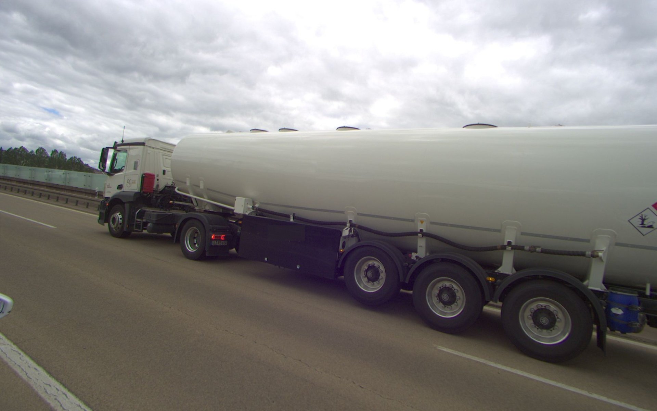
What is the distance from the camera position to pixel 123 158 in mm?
10642

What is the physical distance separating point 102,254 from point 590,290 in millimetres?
9718

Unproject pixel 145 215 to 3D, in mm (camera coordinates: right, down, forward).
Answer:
(-5336, 31, 9756)

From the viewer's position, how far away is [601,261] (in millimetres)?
4654

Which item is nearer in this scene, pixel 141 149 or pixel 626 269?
pixel 626 269

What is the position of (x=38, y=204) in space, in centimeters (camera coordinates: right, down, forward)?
(-1681, -57, 1947)

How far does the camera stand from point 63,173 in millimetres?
23760

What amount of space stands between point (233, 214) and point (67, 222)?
26.8ft

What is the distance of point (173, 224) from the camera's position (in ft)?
30.9

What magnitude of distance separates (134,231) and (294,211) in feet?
18.0

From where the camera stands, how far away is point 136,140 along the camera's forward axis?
404 inches

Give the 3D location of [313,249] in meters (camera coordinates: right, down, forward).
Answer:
(-0.33, 0.65, 6.56)

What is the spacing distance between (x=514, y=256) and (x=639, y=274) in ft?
4.84

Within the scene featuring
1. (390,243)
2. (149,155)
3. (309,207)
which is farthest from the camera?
(149,155)

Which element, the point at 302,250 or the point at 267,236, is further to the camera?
the point at 267,236

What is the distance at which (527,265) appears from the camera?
5.29 metres

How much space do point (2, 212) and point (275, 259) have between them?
1294 centimetres

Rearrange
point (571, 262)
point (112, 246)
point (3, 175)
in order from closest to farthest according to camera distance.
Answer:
point (571, 262) → point (112, 246) → point (3, 175)

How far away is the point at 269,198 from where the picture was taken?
752cm

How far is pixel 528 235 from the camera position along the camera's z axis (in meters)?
4.94

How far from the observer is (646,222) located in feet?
13.8

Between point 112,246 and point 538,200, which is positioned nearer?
point 538,200

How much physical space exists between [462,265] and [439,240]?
52 centimetres
